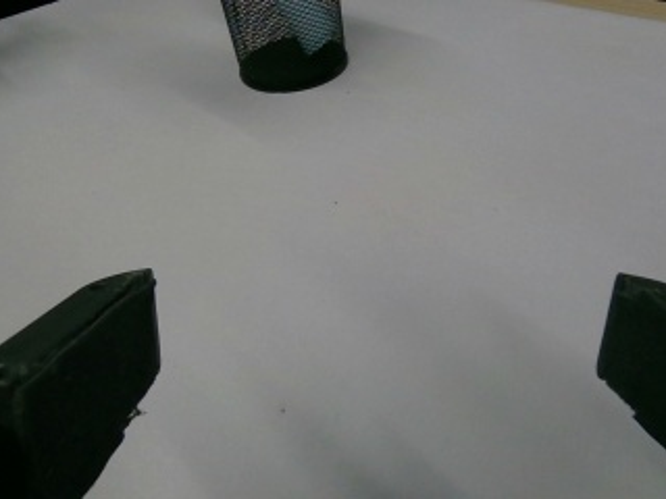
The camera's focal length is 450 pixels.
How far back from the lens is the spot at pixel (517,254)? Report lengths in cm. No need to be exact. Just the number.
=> 19
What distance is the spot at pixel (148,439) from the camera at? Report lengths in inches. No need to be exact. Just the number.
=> 6
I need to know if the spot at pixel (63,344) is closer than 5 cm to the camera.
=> no
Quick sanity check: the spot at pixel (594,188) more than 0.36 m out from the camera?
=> no
